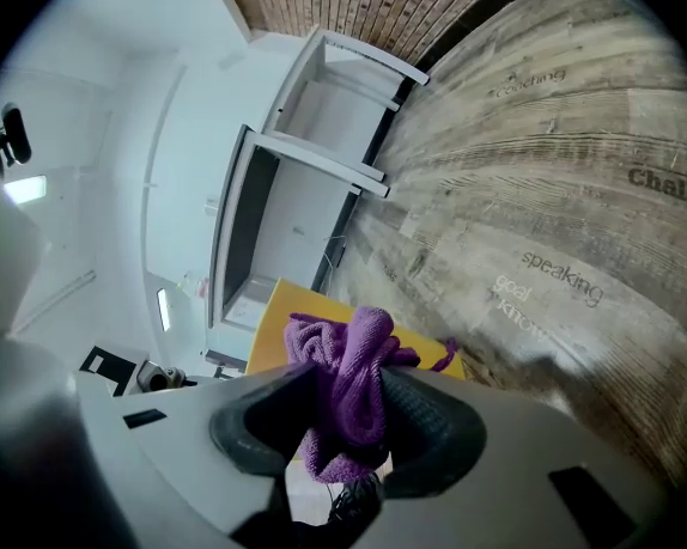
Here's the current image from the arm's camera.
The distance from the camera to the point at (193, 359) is 241.4cm.
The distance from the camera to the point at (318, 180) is 141.3cm.
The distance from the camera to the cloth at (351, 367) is 9.2cm.
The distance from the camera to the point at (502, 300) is 20.8cm.
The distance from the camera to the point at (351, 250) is 113.6cm.
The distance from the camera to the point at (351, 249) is 114.8cm.
